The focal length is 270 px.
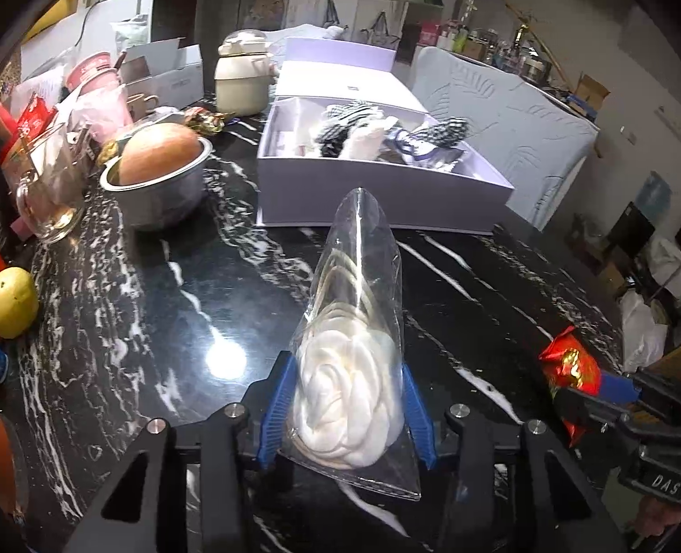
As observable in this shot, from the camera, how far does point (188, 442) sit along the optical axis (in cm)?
6.0

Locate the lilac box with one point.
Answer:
[381, 194]

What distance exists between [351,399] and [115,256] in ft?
0.69

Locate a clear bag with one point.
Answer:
(355, 342)

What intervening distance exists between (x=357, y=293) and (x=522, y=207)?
1.799 ft

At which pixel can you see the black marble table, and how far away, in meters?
(168, 298), 0.149 meters

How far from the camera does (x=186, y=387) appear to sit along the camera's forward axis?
0.380 ft

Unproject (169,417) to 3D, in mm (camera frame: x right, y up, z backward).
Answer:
(-87, -70, -103)

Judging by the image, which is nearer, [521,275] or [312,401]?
[312,401]

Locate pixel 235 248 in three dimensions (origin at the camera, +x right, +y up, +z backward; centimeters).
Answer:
(-7.5, 2.1, -18.5)

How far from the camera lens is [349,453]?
0.275 feet

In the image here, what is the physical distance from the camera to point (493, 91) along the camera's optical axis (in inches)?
17.21

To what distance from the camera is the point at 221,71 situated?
1.034ft

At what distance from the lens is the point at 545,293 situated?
204mm

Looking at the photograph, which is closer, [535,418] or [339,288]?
[339,288]

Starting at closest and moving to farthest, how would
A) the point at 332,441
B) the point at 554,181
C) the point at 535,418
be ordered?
the point at 332,441
the point at 535,418
the point at 554,181

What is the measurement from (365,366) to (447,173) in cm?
16.5

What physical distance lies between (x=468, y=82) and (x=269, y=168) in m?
0.58

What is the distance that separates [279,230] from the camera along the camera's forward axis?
20.2cm

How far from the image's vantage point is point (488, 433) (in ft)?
0.20
